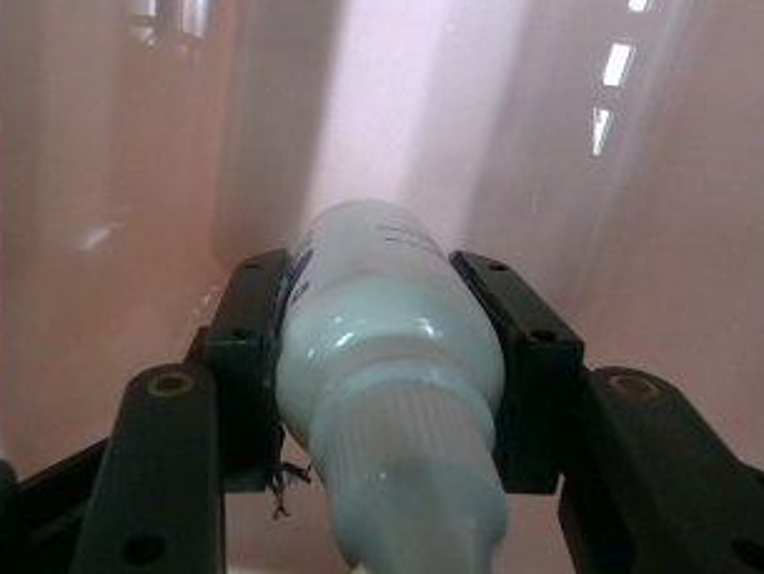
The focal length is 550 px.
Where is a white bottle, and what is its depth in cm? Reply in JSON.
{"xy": [392, 359], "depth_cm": 6.7}
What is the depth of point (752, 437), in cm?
21.6
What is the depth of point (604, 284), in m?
0.199
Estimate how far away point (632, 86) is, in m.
0.177
